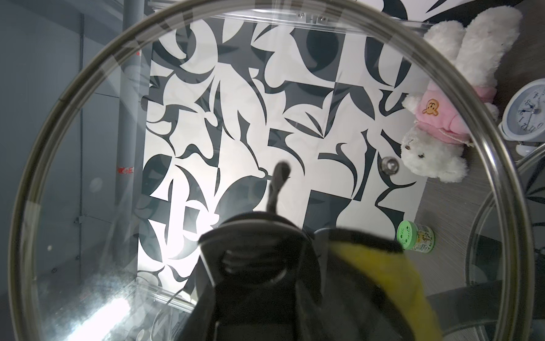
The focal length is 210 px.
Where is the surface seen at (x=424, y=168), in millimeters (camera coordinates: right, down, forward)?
(352, -5, 499)

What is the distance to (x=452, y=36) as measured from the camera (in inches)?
17.35

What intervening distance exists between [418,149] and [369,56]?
0.316 m

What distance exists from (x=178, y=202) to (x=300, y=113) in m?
0.544

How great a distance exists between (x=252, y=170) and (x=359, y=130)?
1.203ft

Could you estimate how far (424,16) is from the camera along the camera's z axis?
1.753 feet

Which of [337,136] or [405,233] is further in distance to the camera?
[337,136]

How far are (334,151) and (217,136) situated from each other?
405mm

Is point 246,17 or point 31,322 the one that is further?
point 246,17

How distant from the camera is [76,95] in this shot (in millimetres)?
116

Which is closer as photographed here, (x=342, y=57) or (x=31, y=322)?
(x=31, y=322)

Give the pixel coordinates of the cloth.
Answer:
(392,272)

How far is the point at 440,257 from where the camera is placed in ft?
1.609

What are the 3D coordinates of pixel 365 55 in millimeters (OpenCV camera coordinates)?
(280, -324, 641)

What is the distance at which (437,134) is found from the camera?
472 mm

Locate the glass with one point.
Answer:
(105,144)

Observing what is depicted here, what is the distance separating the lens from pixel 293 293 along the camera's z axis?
0.082 m

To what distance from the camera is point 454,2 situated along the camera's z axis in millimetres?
477

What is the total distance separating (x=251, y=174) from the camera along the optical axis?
723 mm
